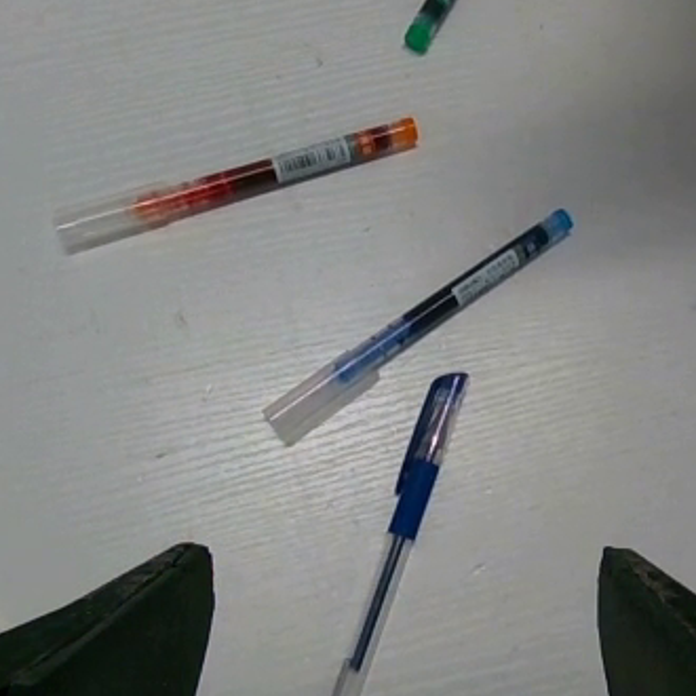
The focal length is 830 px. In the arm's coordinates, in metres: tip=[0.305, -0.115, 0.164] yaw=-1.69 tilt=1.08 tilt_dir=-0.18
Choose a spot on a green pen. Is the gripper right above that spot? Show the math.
Green pen: at (439, 1)
Spot straight below the gripper: (369, 596)
Error right in the picture ≈ 0.023 m
Error up in the picture ≈ 0.237 m
Picture right, in the arm's axes = (cos(yaw), sin(yaw)) = (cos(-1.69), sin(-1.69)) = (-0.119, -0.993)
Picture up, in the arm's axes = (-sin(yaw), cos(yaw)) = (0.993, -0.119)
Move = error right × picture right + error up × picture up = 0.023 × (-0.119, -0.993) + 0.237 × (0.993, -0.119) = (0.233, -0.051) m
Target = tip + move = (0.305, -0.115) + (0.233, -0.051) = (0.538, -0.166) m
Distance to move = √(0.233² + (-0.051)²) = 0.239 m
Lined up (within 0.02 m)? 0.239 ≥ 0.02, so no
